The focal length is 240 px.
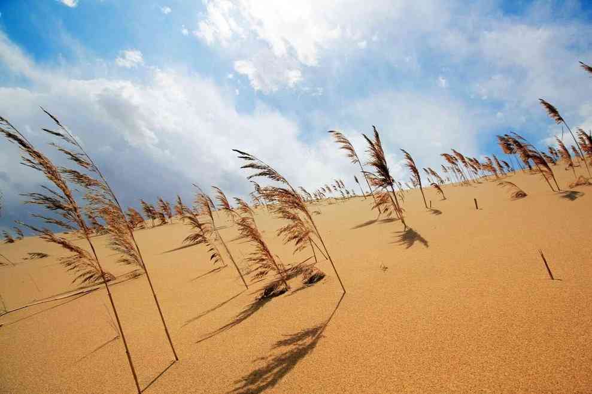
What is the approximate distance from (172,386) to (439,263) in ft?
13.3

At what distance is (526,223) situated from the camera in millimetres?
5086

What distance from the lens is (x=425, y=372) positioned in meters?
1.97

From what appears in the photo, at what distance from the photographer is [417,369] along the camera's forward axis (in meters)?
2.03

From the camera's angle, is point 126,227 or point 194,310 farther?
point 194,310

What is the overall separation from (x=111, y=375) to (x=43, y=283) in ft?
23.8

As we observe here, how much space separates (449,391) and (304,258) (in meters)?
4.65

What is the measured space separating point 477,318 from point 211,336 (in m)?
3.19

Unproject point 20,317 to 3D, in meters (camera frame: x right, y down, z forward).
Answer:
(-5.82, 2.55, 5.10)

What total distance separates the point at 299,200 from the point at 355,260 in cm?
230

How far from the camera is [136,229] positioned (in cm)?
1794

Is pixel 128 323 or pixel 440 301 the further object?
pixel 128 323

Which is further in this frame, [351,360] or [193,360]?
[193,360]

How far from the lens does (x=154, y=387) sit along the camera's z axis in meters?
2.56

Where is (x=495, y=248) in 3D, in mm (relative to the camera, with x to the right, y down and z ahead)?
(3365, 874, 4082)

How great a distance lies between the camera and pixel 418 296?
3.11 meters

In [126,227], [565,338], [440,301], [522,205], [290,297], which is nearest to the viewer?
[565,338]

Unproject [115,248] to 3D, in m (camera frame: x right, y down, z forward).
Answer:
(-3.16, 0.90, 4.23)

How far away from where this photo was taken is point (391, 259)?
4688 millimetres

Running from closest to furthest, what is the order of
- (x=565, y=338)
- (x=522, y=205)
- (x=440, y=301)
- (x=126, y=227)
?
(x=565, y=338), (x=440, y=301), (x=126, y=227), (x=522, y=205)

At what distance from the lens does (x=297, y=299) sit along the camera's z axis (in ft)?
12.7

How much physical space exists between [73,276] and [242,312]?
25.3ft

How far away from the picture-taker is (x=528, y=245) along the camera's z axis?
3.95 metres
